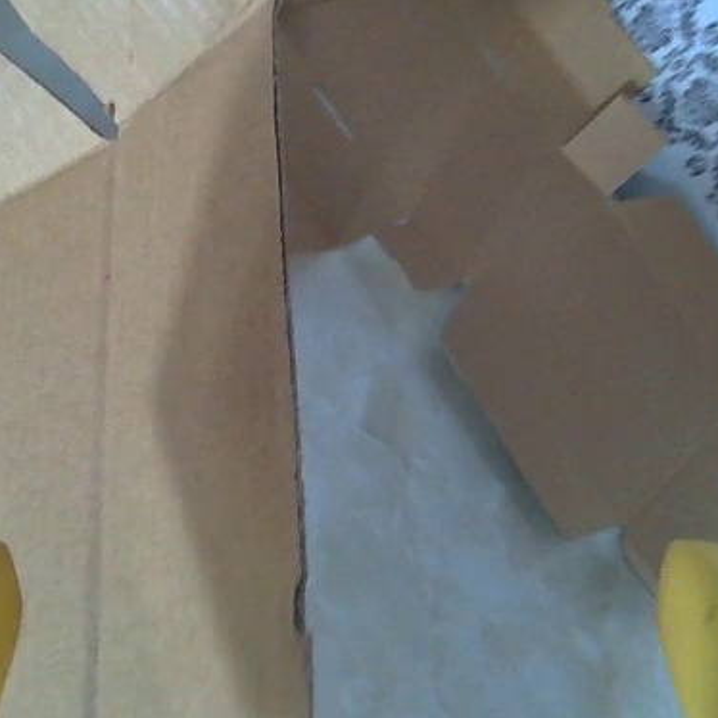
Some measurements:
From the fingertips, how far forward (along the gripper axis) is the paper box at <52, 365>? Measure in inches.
Approximately 2 inches.
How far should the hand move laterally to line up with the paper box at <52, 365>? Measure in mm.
54 millimeters to the left.
